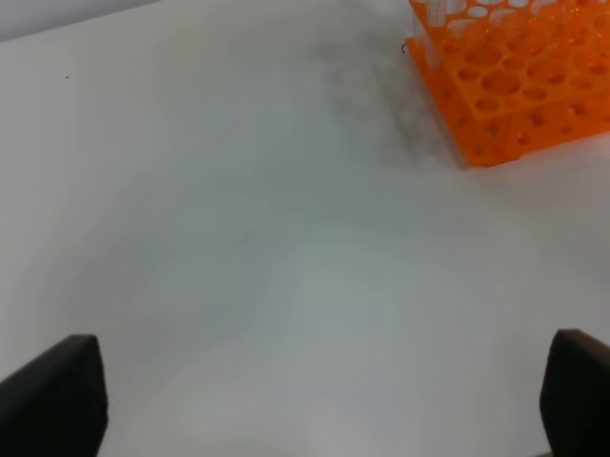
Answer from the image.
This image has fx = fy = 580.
Query: Which sits further from the lens, the rack @ (515, 86) or the spot at pixel (134, 414)?
Result: The rack @ (515, 86).
Query: How far back from the lens is the spot at pixel (547, 297)? Answer in m. Round it.
Result: About 0.36 meters.
Query: The spot at pixel (529, 146) — depth? Answer in m. Round it.
Result: Roughly 0.44 meters from the viewpoint.
Query: How far is the spot at pixel (456, 242) from me, looking through this camera? Answer in m. Round it.
Result: It's about 0.40 meters away.
Query: Find the real distance, not the image one, between the rack @ (515, 86) and the spot at pixel (366, 197). Answer in m. Round it.
Result: Close to 0.14 meters.
